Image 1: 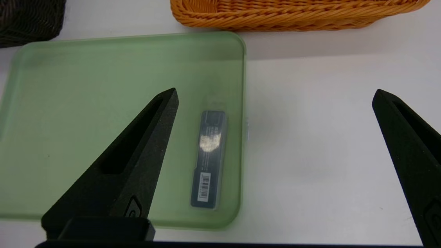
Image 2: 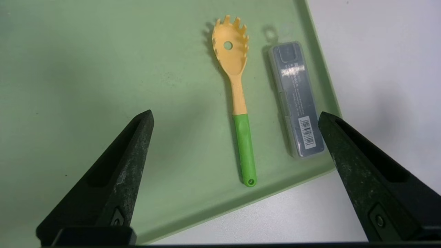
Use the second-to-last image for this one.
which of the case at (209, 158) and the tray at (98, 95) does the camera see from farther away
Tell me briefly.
The tray, by depth.
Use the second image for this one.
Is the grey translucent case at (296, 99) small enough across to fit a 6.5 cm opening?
Yes.
